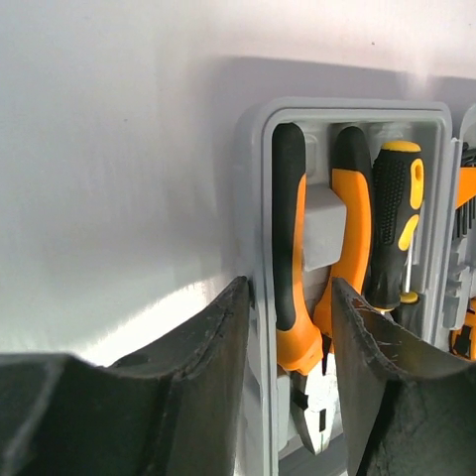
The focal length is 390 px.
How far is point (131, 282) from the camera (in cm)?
14.0
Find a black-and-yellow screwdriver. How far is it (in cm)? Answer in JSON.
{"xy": [399, 169], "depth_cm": 16.9}
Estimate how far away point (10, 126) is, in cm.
10.7
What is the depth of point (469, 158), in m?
0.241
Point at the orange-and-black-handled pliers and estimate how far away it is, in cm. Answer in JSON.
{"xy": [304, 356], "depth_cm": 16.5}
